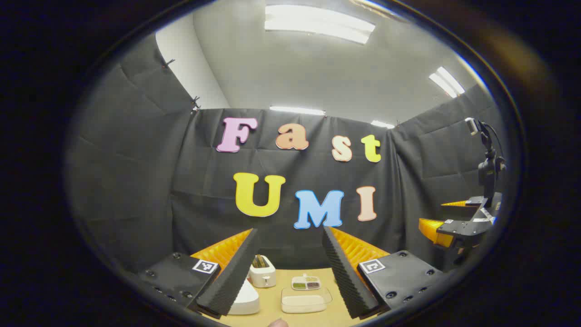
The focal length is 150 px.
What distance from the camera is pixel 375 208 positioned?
3.364 ft

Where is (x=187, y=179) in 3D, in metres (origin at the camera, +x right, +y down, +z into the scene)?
(-0.816, 0.126, 0.927)

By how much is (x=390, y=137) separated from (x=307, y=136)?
2.883 ft

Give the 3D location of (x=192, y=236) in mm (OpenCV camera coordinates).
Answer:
(-749, 609, 780)

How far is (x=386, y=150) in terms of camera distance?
120.3 cm

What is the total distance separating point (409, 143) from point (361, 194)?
0.691m

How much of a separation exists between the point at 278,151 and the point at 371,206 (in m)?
0.930

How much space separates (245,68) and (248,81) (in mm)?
360

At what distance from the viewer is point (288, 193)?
3.342ft

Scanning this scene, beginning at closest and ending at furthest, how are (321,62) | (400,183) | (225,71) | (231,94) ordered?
(400,183)
(321,62)
(225,71)
(231,94)

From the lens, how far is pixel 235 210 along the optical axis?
926mm

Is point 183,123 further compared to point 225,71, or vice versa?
point 225,71

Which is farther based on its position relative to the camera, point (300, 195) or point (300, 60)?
point (300, 60)

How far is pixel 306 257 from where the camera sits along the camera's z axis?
0.880m

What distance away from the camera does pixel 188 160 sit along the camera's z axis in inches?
38.74

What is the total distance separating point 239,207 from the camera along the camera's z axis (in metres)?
0.936

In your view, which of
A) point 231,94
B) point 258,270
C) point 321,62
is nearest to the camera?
point 258,270

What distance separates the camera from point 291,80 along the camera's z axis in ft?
7.551

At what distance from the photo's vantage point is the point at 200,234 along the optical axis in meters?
0.806

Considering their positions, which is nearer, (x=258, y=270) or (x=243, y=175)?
(x=258, y=270)

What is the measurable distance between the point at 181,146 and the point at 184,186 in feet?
1.399

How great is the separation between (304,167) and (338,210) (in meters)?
0.453

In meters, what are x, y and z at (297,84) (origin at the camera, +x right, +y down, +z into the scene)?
(0.122, -1.774, 2.383)
